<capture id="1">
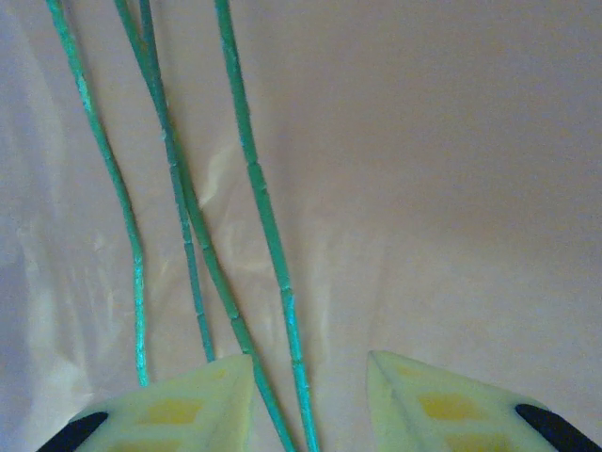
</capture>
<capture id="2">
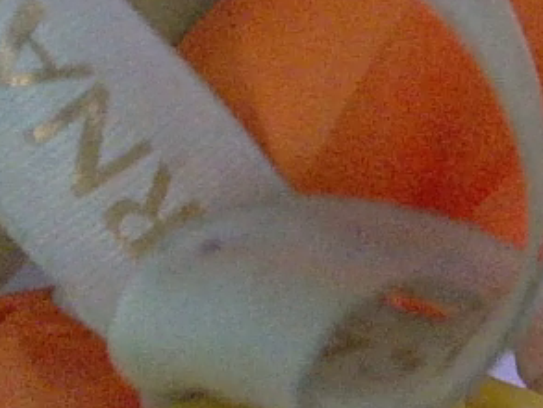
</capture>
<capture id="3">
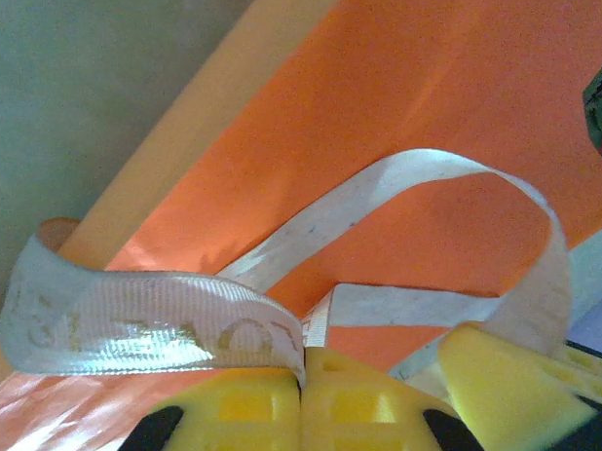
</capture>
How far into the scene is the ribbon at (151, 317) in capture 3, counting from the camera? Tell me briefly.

About 6.8 cm from the camera.

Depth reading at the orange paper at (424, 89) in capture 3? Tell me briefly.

I'd estimate 11.7 cm.

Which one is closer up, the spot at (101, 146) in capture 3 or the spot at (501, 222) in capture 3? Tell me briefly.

The spot at (101, 146) in capture 3 is in front.

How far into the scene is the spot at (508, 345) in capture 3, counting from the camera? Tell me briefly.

It's 11.9 cm away.

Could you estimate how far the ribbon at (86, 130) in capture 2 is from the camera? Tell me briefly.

Looks like 7.8 cm.

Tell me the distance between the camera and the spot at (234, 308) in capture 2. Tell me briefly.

7.5 cm.

